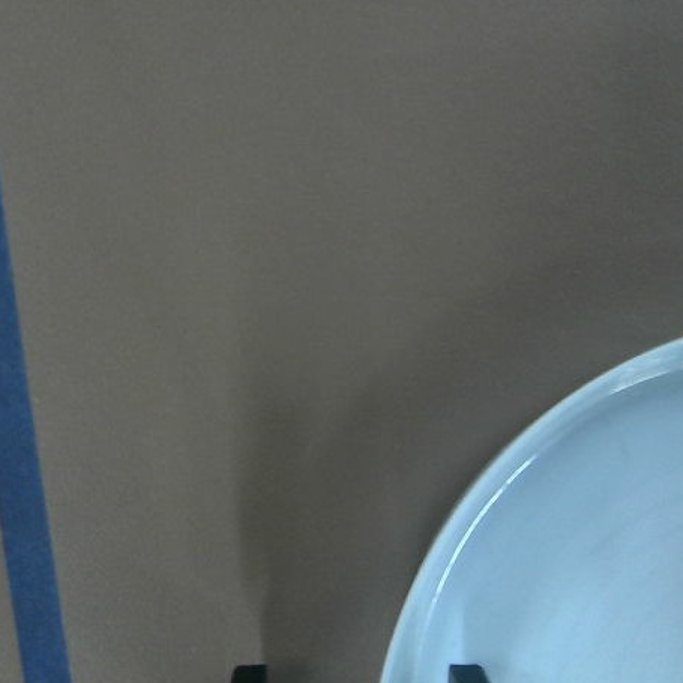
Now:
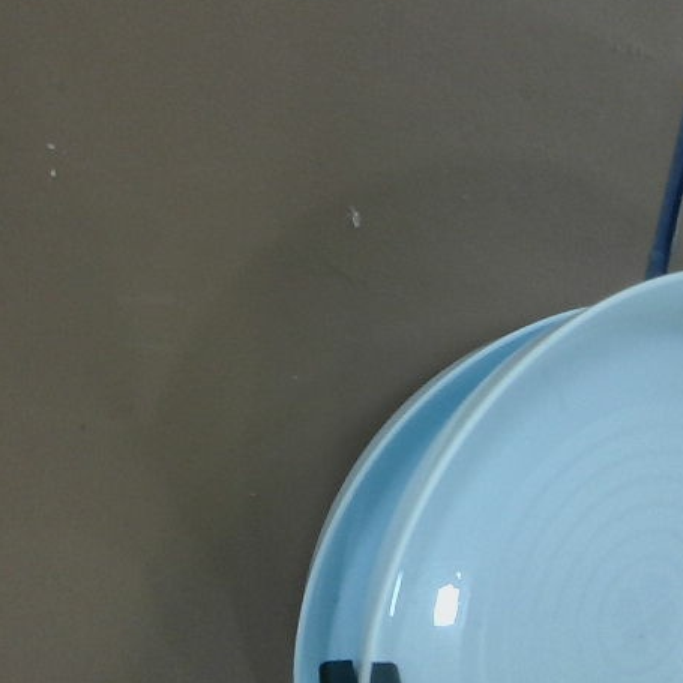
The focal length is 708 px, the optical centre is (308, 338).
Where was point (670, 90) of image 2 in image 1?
out of view
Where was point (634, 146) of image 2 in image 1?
out of view
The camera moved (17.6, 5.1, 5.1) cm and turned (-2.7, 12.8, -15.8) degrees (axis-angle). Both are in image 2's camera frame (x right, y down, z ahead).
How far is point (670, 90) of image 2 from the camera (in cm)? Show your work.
Match in image 1: out of view, so can't triangulate
Estimated depth ≈ 21.0 cm
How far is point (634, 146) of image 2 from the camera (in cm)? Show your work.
Match in image 1: out of view, so can't triangulate
Estimated depth ≈ 20.9 cm
